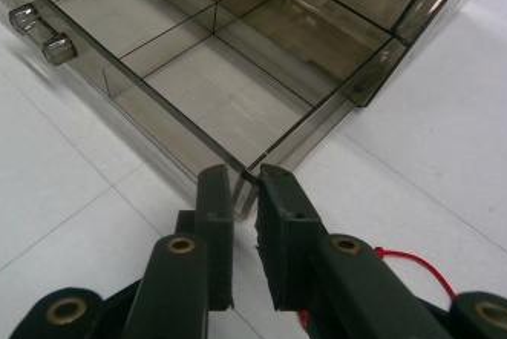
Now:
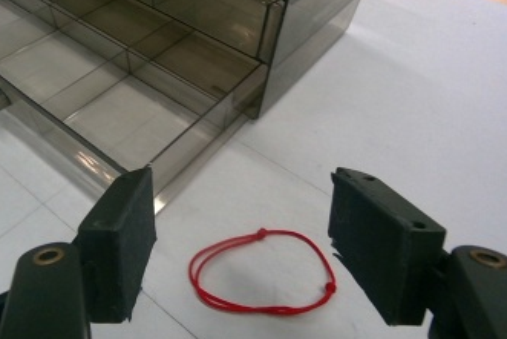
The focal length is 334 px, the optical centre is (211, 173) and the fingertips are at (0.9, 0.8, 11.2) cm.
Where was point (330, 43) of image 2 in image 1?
[446, 22]
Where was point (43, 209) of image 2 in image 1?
[113, 193]
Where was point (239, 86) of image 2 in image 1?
[366, 65]
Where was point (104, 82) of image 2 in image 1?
[183, 41]
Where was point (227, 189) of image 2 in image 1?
[332, 192]
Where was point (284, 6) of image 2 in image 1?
out of view
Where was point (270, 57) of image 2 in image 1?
[416, 31]
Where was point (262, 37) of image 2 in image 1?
[411, 5]
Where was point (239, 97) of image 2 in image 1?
[356, 79]
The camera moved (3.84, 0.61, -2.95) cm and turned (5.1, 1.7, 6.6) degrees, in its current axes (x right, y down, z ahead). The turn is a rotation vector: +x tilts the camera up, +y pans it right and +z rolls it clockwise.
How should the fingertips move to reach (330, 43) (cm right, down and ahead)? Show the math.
Same point in image 1: (446, 22)
Lens distortion: small
With the camera's turn undone = (446, 22) rotated by (-5.1, -1.7, -6.6) degrees = (407, 35)
Shift in x = 407 - 330 = 77 px
Pixels from centre = 407 - 211 = 196 px
Depth = (focal length * move right - pixels from centre * move ahead) / shift = (334 * 3.84 - 196 * (-2.95)) / 77 = (1282.56 - (-578.2)) / 77 = 1860.76 / 77 = 24.2 cm
Right of the camera = (x - centre x) * depth / focal length = (330 - 211) * 24.2 / 334 = 8.6 cm
Down from the camera = (y - centre y) * depth / focal length = (43 - 173) * 24.2 / 334 = -9.4 cm
Offset = (right, down, depth) - fingertips = (8.6, -9.4, 24.2) - (0.9, 0.8, 11.2) = (7.7, -10.2, 13.0) cm
If I closed now, would that point be between the fingertips? no
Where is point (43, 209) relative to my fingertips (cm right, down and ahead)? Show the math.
Same point in image 1: (113, 193)
Lens distortion: small
With the camera's turn undone = (113, 193) rotated by (-5.1, -1.7, -6.6) degrees = (106, 235)
Shift in x = 106 - 43 = 63 px
Pixels from centre = 106 - 211 = -105 px
Depth = (focal length * move right - pixels from centre * move ahead) / shift = (334 * 3.84 - (-105) * (-2.95)) / 63 = (1282.56 - 309.75) / 63 = 972.81 / 63 = 15.4 cm
Right of the camera = (x - centre x) * depth / focal length = (43 - 211) * 15.4 / 334 = -7.7 cm
Down from the camera = (y - centre y) * depth / focal length = (209 - 173) * 15.4 / 334 = 1.7 cm
Offset = (right, down, depth) - fingertips = (-7.7, 1.7, 15.4) - (0.9, 0.8, 11.2) = (-8.6, 0.9, 4.2) cm
If I closed now, would that point be between the fingertips? no
